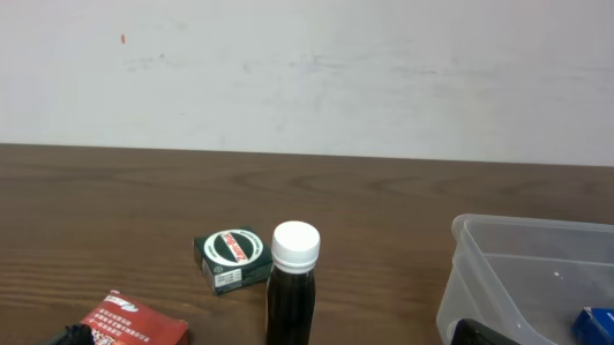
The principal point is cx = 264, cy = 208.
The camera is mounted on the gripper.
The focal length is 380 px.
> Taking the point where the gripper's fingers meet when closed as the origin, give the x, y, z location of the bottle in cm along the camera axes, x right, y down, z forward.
(2.1, -1.4, 13.4)
